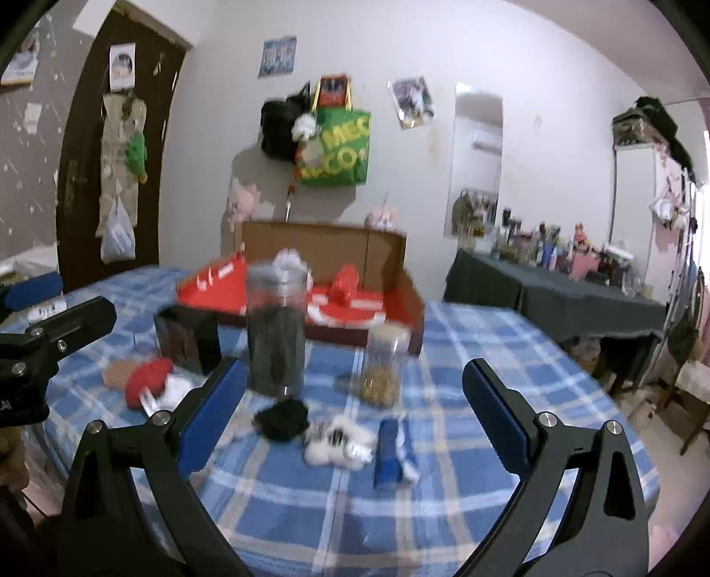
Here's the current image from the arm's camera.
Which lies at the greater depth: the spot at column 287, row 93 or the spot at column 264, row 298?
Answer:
the spot at column 287, row 93
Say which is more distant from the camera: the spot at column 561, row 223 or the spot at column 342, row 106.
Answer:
the spot at column 561, row 223
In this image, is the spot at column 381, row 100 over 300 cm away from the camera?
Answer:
no
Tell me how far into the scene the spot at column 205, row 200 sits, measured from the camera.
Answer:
141 cm
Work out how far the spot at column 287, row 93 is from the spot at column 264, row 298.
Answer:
149 cm
